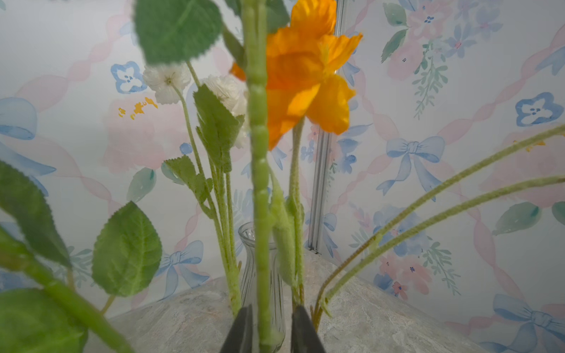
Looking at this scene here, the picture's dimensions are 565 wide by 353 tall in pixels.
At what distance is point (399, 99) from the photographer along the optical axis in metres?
0.677

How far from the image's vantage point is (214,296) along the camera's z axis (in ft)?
1.859

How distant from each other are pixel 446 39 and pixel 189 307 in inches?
32.81

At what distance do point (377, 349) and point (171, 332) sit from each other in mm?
410

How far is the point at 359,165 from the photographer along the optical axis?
77.8cm

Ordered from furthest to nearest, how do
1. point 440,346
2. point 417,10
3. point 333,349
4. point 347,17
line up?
point 347,17 > point 417,10 > point 440,346 > point 333,349

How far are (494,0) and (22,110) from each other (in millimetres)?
902

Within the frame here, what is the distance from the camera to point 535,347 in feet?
1.662

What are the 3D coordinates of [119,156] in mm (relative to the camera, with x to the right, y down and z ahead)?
(-329, -38, 464)

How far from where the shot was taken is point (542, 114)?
480 millimetres

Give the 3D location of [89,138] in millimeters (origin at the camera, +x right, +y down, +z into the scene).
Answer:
(-361, -66, 428)

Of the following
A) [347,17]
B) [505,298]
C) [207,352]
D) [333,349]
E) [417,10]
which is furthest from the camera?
[347,17]

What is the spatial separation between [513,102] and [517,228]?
0.793 ft

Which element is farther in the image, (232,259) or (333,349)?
(333,349)

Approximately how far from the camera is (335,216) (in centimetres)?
85.6

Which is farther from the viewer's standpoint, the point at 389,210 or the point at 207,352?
the point at 389,210

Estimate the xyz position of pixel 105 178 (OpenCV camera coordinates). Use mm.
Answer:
(-351, 3, 453)

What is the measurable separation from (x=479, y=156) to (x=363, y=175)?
288mm

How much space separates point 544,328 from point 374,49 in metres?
0.719

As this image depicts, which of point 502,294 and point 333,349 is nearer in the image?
point 333,349

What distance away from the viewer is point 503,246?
21.00 inches

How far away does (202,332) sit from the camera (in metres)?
0.464

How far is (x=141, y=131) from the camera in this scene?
48.5 cm
